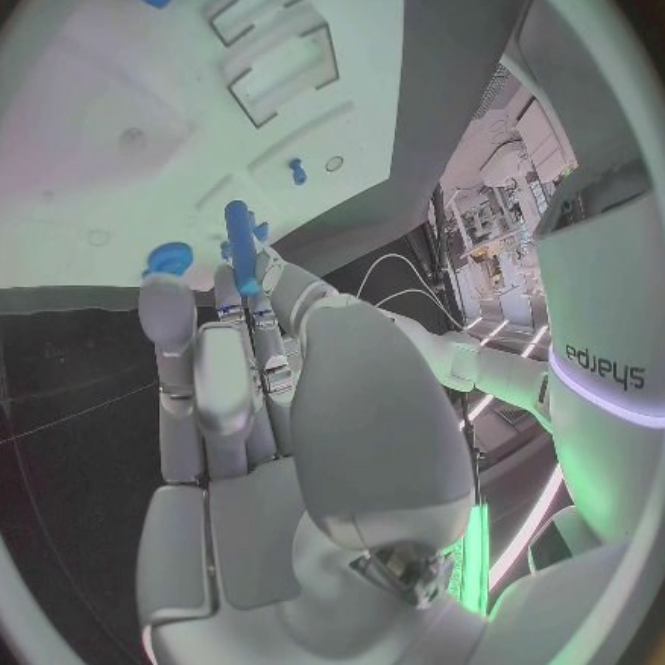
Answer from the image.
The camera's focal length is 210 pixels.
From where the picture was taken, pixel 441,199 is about 23 in away.
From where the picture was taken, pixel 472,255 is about 100 in away.
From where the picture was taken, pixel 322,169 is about 8 in away.
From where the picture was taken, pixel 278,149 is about 6 in away.
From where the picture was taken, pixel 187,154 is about 5 in away.
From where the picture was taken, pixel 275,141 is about 6 in away.
